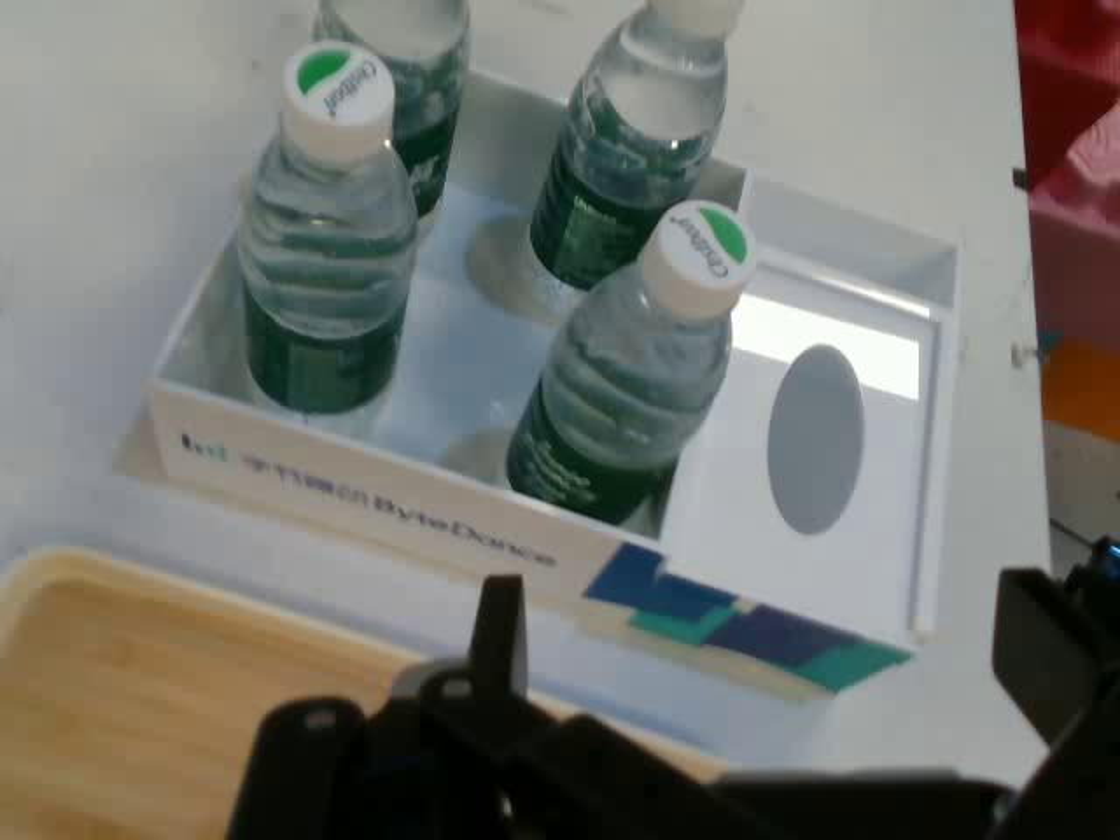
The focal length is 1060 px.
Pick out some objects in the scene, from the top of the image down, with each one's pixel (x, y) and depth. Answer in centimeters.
1. clear plastic water bottle: [424, 44], 38.8 cm
2. clear plastic water bottle: [644, 118], 39.3 cm
3. clear plastic water bottle: [328, 233], 33.1 cm
4. clear plastic water bottle: [639, 364], 32.9 cm
5. wooden tray: [133, 699], 39.1 cm

